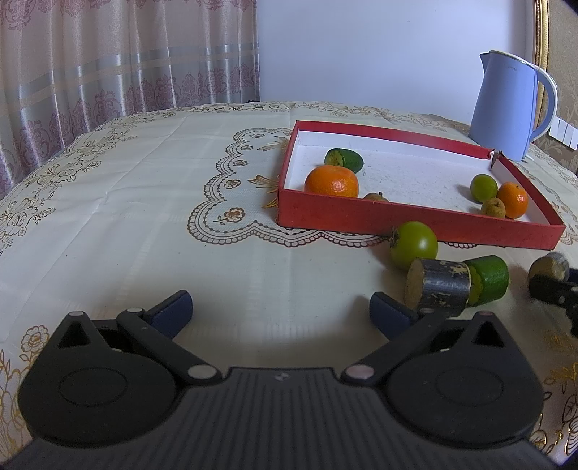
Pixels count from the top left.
1. Depth of the green tomato-like fruit at (x=414, y=245) from the viewer?
A. 10.8 centimeters B. 15.8 centimeters C. 34.1 centimeters D. 23.2 centimeters
B
2. Say the depth of the bench at (x=126, y=202).
A. 46.7 centimeters B. 24.0 centimeters
B
3. Give me the depth of the spot at (x=74, y=224).
A. 12.3 centimeters B. 62.3 centimeters C. 21.1 centimeters D. 36.3 centimeters
C
